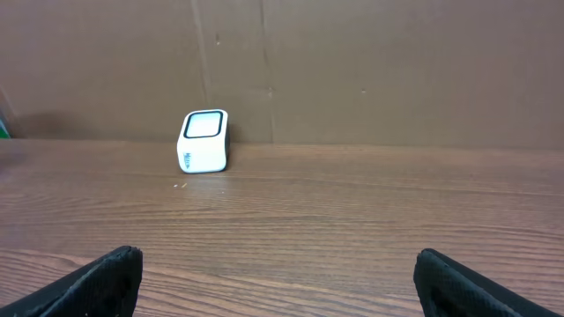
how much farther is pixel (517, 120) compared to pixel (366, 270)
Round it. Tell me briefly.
Approximately 22 cm.
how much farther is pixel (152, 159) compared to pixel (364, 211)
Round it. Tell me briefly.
Approximately 21 cm.
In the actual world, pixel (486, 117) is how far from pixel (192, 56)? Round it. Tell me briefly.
Just about 60 cm.
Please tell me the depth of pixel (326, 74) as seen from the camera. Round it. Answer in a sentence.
That's 57 cm.
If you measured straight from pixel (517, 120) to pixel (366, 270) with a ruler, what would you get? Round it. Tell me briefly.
Roughly 45 cm in a straight line.
